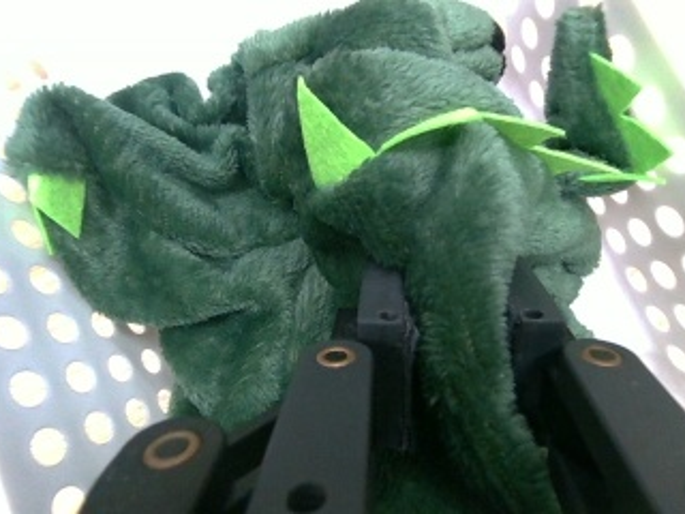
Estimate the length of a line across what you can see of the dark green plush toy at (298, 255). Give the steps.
Real span ≈ 14.5 cm
Edges: (56, 255), (598, 255)
Span in pixels = 598 - 56 = 542 px
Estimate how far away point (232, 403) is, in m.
0.106
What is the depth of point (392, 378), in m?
0.077
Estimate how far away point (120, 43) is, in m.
0.180
